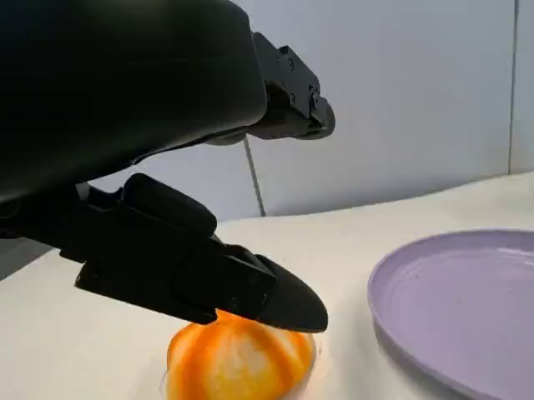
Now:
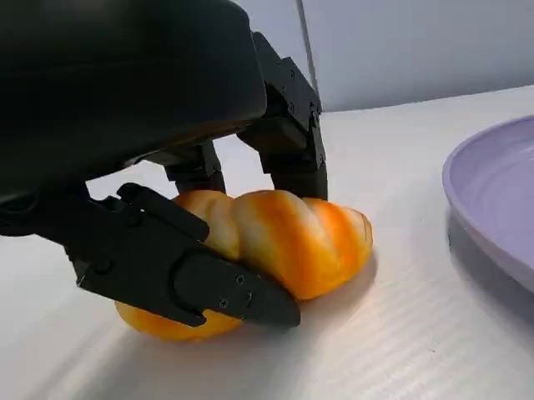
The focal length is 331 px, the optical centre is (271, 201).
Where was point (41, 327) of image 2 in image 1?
out of view
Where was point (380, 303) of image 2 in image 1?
[341, 383]
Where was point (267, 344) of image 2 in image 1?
out of view
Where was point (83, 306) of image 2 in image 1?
out of view
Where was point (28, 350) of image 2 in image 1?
out of view
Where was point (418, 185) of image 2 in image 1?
[347, 291]
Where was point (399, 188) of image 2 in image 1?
[335, 295]
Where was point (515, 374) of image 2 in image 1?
out of view
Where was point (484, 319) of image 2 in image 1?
[396, 384]
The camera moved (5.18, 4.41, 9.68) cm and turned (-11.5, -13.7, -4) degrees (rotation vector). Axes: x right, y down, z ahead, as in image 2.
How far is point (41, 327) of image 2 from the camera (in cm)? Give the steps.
Same point in image 1: out of view, so can't triangulate
Depth ≈ 17.4 cm
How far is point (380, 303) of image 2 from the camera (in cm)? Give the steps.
Same point in image 1: (341, 383)
Lens distortion: small
With the camera's turn undone = (341, 383) rotated by (11.5, 13.7, 4) degrees = (409, 321)
Parallax in x = 409 − 380 = 29 px
Pixels from centre = 409 − 271 = 138 px
Depth = (focal length × move right − pixels from centre × move ahead) / parallax = (331 × 5.18 − 138 × 9.68) / 29 = (1714.58 − 1335.84) / 29 = 378.74 / 29 = 13.1 cm
